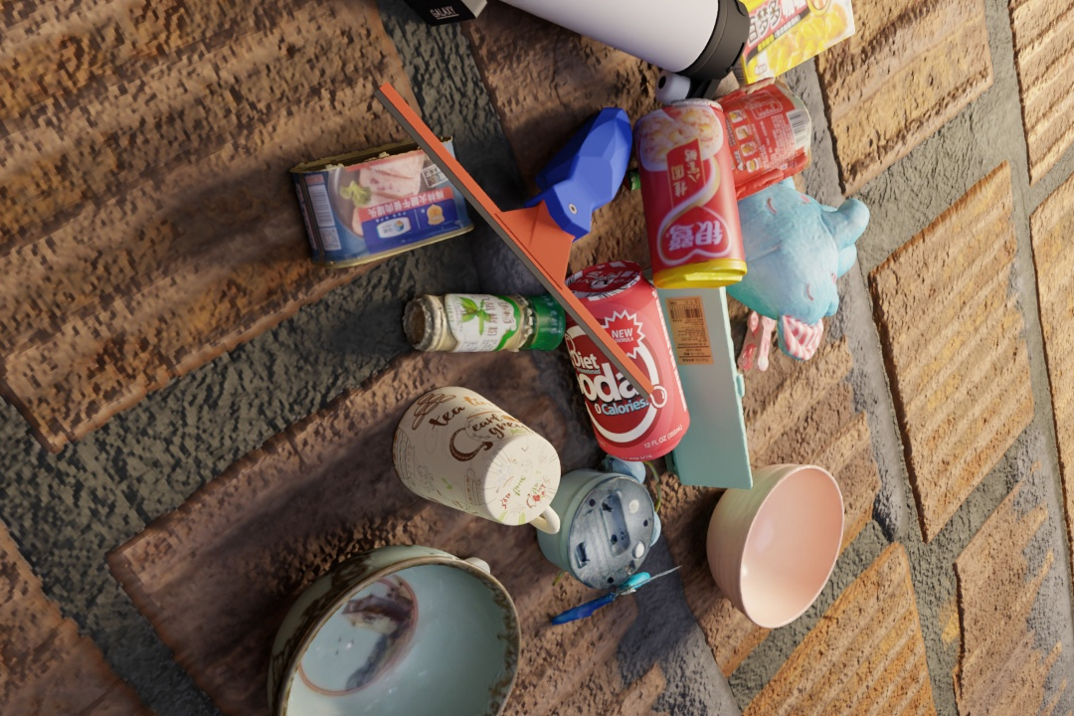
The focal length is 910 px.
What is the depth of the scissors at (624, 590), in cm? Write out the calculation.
Edges: (565, 623), (677, 565)
Physical size parallel to the image plane ≈ 9.9 cm
Apparent size = √((677 − 565)² + (623 − 565)²) = 126 px
Depth = focal length × physical size / apparent size = 910 × 9.9 / 126 = 71.5 cm
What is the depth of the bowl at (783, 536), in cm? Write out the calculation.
Edges: (771, 465), (771, 629)
Physical size parallel to the image plane ≈ 15.1 cm
Apparent size = 629 − 465 = 164 px
Depth = focal length × physical size / apparent size = 910 × 15.1 / 164 = 83.8 cm
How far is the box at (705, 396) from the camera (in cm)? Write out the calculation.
Edges: (696, 288), (714, 487)
Physical size parallel to the image plane ≈ 16.3 cm
Apparent size = √((714 − 696)² + (487 − 288)²) = 200 px
Depth = focal length × physical size / apparent size = 910 × 16.3 / 200 = 74.2 cm
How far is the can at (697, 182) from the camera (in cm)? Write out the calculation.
Edges: (678, 100), (703, 288)
Physical size parallel to the image plane ≈ 13.5 cm
Apparent size = √((703 − 678)² + (288 − 100)²) = 190 px
Depth = focal length × physical size / apparent size = 910 × 13.5 / 190 = 64.7 cm
